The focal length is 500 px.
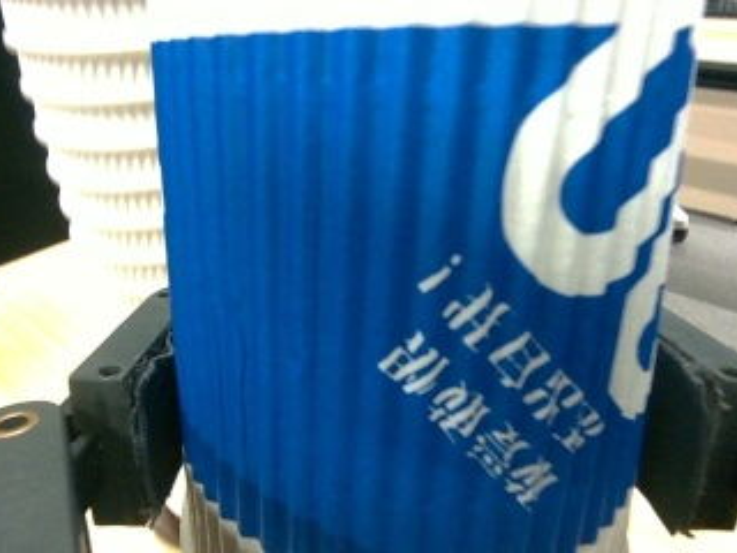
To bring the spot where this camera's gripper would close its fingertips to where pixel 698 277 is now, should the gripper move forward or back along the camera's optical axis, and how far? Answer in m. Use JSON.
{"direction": "forward", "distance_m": 1.490}

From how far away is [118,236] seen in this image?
0.614 feet

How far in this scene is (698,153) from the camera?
50.74 inches

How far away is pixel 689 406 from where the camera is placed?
6.9cm

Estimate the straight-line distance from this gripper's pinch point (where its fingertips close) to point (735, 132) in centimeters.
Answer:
145.5

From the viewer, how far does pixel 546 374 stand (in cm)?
5.1

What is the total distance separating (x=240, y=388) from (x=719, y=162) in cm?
152.9

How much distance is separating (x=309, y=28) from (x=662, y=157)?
0.03m

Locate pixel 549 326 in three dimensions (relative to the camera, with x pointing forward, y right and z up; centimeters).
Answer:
(4.9, 1.7, -0.5)

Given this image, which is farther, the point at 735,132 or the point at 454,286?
the point at 735,132

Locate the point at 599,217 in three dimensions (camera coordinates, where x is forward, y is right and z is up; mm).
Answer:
(47, 21, 5)

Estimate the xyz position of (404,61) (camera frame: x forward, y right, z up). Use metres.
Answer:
(0.041, 0.003, 0.018)

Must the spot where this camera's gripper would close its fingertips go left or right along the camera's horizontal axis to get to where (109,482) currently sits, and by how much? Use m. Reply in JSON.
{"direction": "left", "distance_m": 0.039}

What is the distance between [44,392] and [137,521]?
388mm

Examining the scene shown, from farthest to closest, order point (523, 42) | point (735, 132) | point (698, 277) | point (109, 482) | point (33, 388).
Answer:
point (698, 277), point (735, 132), point (33, 388), point (109, 482), point (523, 42)

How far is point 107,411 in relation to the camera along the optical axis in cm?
6.2

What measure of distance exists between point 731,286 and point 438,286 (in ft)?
6.11

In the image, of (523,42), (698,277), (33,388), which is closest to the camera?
(523,42)

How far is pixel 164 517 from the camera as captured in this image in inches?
11.28

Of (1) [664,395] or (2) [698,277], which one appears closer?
(1) [664,395]

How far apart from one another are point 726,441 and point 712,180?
1498 millimetres

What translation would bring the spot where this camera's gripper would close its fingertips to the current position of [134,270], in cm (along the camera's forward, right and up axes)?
(8.3, -9.7, 0.9)

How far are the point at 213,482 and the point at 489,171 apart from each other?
0.05 metres

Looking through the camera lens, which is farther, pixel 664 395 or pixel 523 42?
pixel 664 395

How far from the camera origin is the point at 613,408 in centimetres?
5.6

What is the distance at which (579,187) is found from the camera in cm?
4.5

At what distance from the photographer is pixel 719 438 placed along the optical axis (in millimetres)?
66
